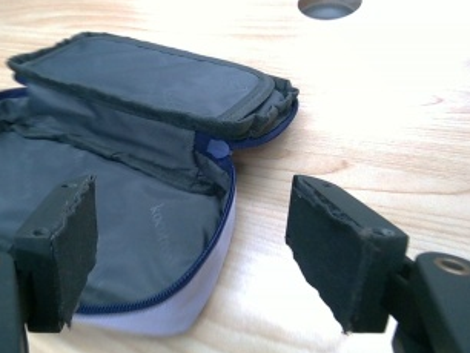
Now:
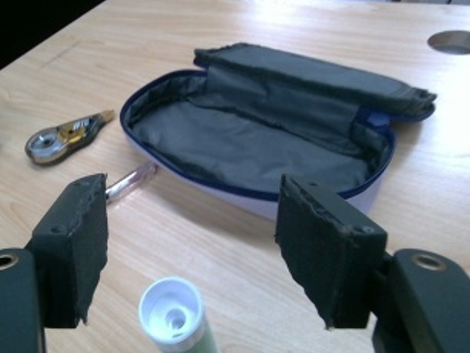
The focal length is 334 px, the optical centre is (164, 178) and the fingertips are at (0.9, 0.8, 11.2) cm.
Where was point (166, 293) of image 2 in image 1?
out of view
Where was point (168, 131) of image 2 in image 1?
out of view
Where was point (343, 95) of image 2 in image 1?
[172, 120]
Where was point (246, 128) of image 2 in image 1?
[79, 165]
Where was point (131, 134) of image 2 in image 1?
out of view
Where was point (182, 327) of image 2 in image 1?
out of view
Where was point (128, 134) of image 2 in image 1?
out of view
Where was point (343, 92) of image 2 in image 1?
[170, 117]
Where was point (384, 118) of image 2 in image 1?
[224, 148]
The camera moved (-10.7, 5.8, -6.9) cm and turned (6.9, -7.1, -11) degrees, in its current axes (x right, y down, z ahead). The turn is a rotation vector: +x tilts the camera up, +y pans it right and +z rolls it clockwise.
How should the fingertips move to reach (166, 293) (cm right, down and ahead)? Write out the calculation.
Same point in image 1: out of view, so can't triangulate
Estimated depth ≈ 13.6 cm
Right of the camera = (x − centre x) × depth ÷ focal length = (166 − 164) × 13.6 ÷ 334 = 0.1 cm
Down from the camera = (y − centre y) × depth ÷ focal length = (293 − 178) × 13.6 ÷ 334 = 4.7 cm
Offset = (right, down, depth) − fingertips = (0.1, 4.7, 13.6) − (0.9, 0.8, 11.2) = (-0.8, 3.9, 2.4) cm
Would the fingertips close on that exact spot? no
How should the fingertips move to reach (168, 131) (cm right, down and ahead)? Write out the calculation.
Same point in image 1: out of view, so can't triangulate
Estimated depth ≈ 31.8 cm
Right of the camera = (x − centre x) × depth ÷ focal length = (168 − 164) × 31.8 ÷ 334 = 0.4 cm
Down from the camera = (y − centre y) × depth ÷ focal length = (131 − 178) × 31.8 ÷ 334 = -4.5 cm
Offset = (right, down, depth) − fingertips = (0.4, -4.5, 31.8) − (0.9, 0.8, 11.2) = (-0.5, -5.3, 20.6) cm
Would the fingertips close on that exact spot? no
